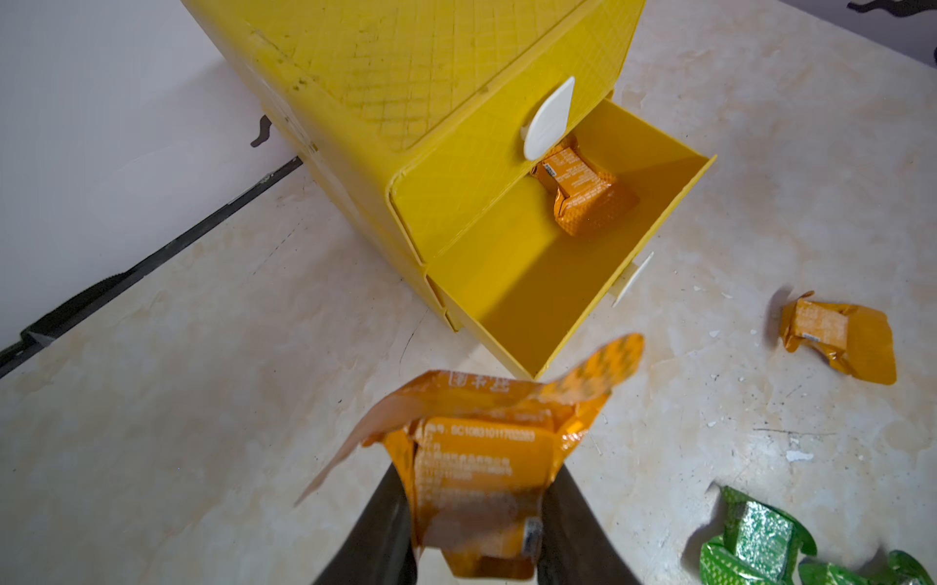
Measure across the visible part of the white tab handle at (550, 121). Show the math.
True size: about 3.9 cm
Edges: (523, 154), (572, 96)
Apparent size = sqrt((572 - 523)^2 + (154 - 96)^2) = 76 px
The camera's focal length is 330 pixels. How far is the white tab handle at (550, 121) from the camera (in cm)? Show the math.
Distance = focal length * true size / apparent size = 330 * 3.9 / 76 = 16.9 cm
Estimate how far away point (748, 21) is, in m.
0.47
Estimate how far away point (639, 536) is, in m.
0.26
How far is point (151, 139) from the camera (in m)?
0.35
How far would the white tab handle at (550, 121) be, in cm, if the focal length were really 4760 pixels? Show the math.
Distance = focal length * true size / apparent size = 4760 * 3.9 / 76 = 244.3 cm
